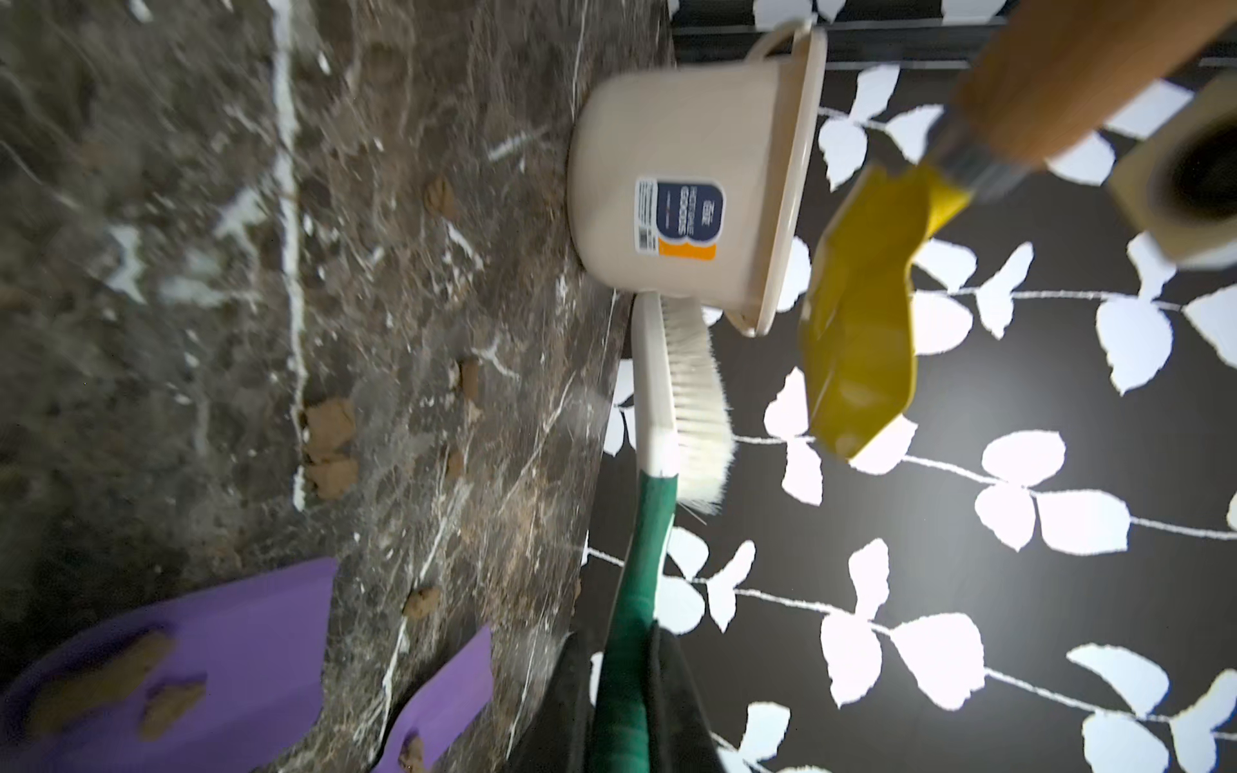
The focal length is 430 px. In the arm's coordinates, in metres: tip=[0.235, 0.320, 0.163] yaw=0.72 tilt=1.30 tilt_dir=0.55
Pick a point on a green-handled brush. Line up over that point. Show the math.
Green-handled brush: pixel (672, 478)
Going straight down, the gripper lands at: (139, 492)
Gap right in the picture: about 0.040 m
Gap up in the picture: about 0.010 m
Picture right, in the arm's axes = (cos(yaw), sin(yaw)) = (cos(0.72), sin(0.72)) = (0.752, 0.659)
Picture up, in the arm's axes = (-sin(yaw), cos(yaw)) = (-0.659, 0.752)
Move = gap right * picture right + gap up * picture up = 0.040 * (0.752, 0.659) + 0.010 * (-0.659, 0.752) = (0.023, 0.034) m
Goal = tip + move = (0.235, 0.320) + (0.023, 0.034) = (0.258, 0.354) m
Distance to move = sqrt(0.023^2 + 0.034^2) = 0.041 m
Already lined up (within 0.02 m)? 0.041 >= 0.02, so no
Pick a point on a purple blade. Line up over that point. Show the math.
Purple blade: pixel (444, 706)
Going straight down, the gripper lands at: (139, 492)
Gap right in the picture: about 0.044 m
Gap up in the picture: about -0.244 m
Picture right, in the arm's axes = (cos(yaw), sin(yaw)) = (cos(0.72), sin(0.72)) = (0.752, 0.659)
Picture up, in the arm's axes = (-sin(yaw), cos(yaw)) = (-0.659, 0.752)
Move = gap right * picture right + gap up * picture up = 0.044 * (0.752, 0.659) + (-0.244) * (-0.659, 0.752) = (0.194, -0.154) m
Goal = tip + move = (0.235, 0.320) + (0.194, -0.154) = (0.429, 0.166) m
Distance to move = sqrt(0.194^2 + (-0.154)^2) = 0.248 m
Already lined up (within 0.02 m)? 0.248 >= 0.02, so no
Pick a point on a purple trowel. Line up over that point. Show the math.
Purple trowel: pixel (247, 632)
Going straight down, the gripper lands at: (139, 492)
Gap right in the picture: about -0.005 m (measured parallel to the ground, though from here the point appears right of the landing spot)
Gap up in the picture: about -0.058 m
Picture right, in the arm's axes = (cos(yaw), sin(yaw)) = (cos(0.72), sin(0.72)) = (0.752, 0.659)
Picture up, in the arm's axes = (-sin(yaw), cos(yaw)) = (-0.659, 0.752)
Move = gap right * picture right + gap up * picture up = -0.005 * (0.752, 0.659) + (-0.058) * (-0.659, 0.752) = (0.034, -0.047) m
Goal = tip + move = (0.235, 0.320) + (0.034, -0.047) = (0.269, 0.273) m
Distance to move = sqrt(0.034^2 + (-0.047)^2) = 0.058 m
Already lined up (within 0.02 m)? 0.058 >= 0.02, so no
